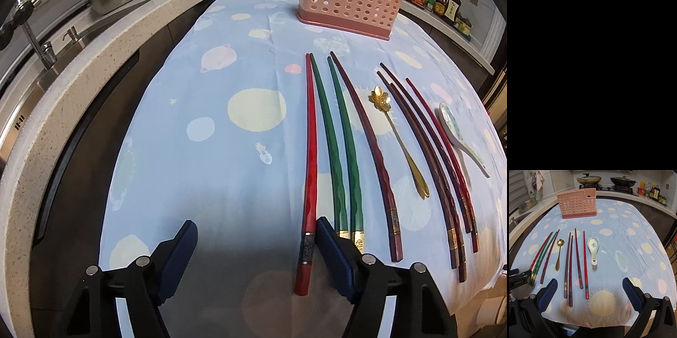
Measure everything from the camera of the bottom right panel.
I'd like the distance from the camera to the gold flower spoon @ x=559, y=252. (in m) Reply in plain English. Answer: Seen from the camera, the gold flower spoon @ x=559, y=252 lies at a depth of 0.247 metres.
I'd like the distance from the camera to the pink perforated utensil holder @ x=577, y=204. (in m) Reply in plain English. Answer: Seen from the camera, the pink perforated utensil holder @ x=577, y=204 lies at a depth of 0.326 metres.
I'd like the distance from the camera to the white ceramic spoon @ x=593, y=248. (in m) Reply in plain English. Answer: Seen from the camera, the white ceramic spoon @ x=593, y=248 lies at a depth of 0.250 metres.
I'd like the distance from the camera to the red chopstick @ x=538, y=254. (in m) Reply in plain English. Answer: Seen from the camera, the red chopstick @ x=538, y=254 lies at a depth of 0.249 metres.
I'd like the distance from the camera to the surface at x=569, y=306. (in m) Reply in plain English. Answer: Seen from the camera, the surface at x=569, y=306 lies at a depth of 0.150 metres.
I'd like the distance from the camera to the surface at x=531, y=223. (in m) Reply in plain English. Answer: Seen from the camera, the surface at x=531, y=223 lies at a depth of 0.383 metres.
